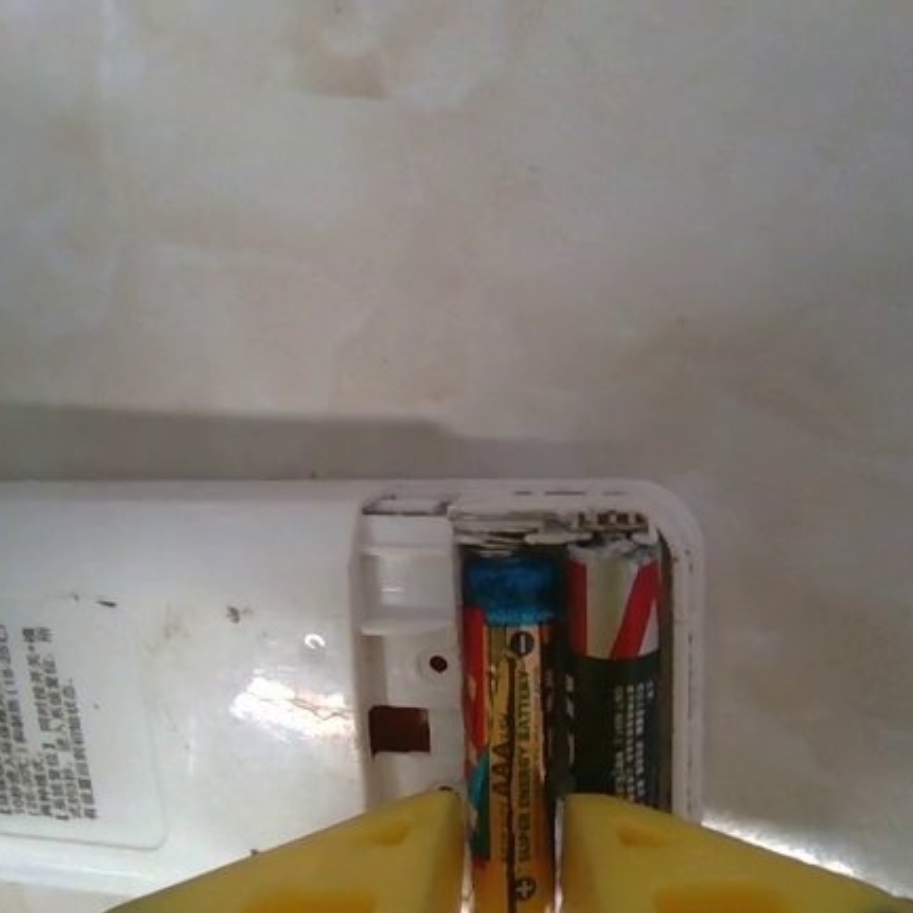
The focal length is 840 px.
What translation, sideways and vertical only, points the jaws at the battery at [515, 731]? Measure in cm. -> 0.1 centimetres left and 1.4 centimetres up.
